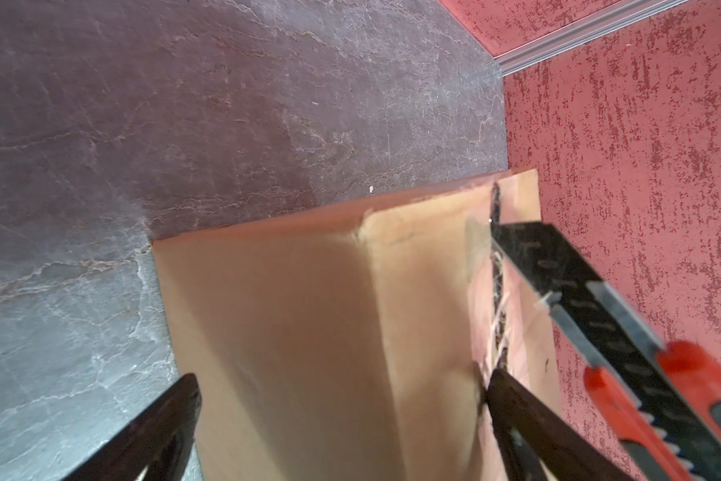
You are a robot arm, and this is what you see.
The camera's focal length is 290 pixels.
the red-and-black utility knife at <677, 410> left/right of gripper - right
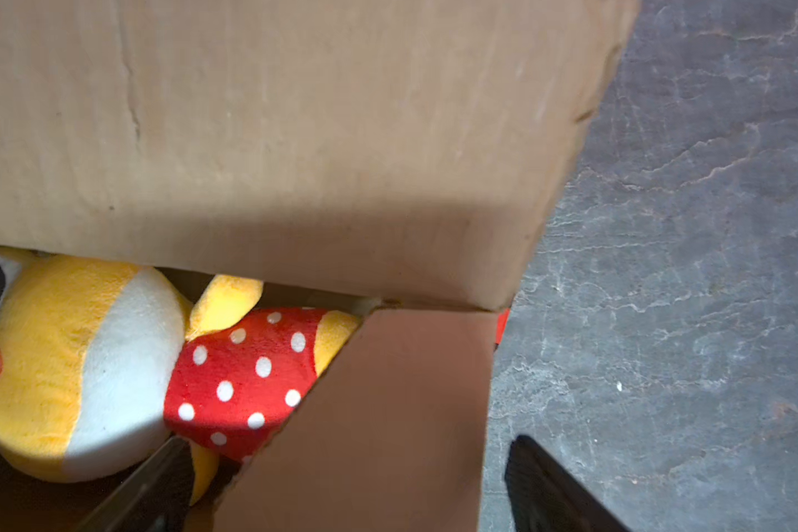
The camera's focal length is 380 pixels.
the box at <282, 105> left/right of gripper - left
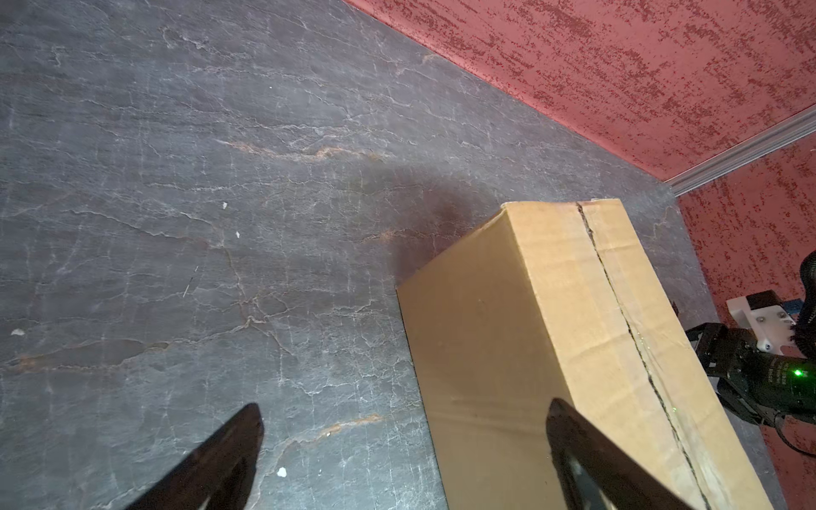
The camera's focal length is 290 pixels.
the box at <539, 315> left/right of gripper - right
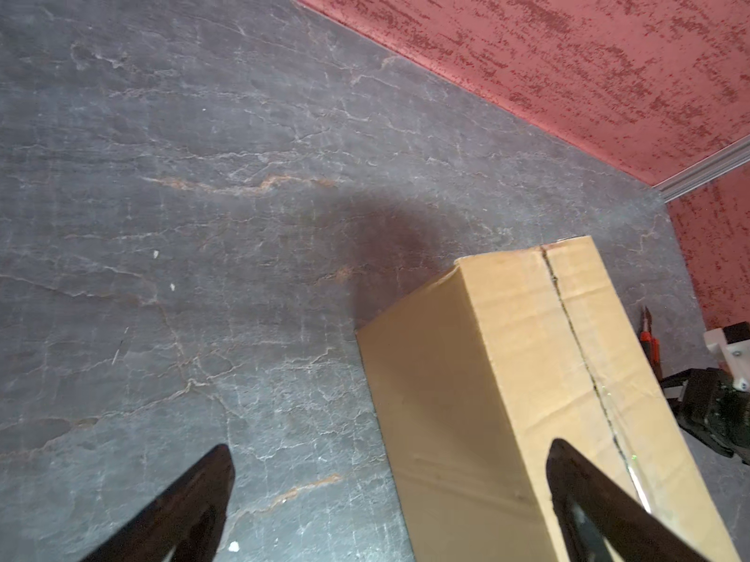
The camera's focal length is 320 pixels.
the box at <504, 361> left/right of gripper - right
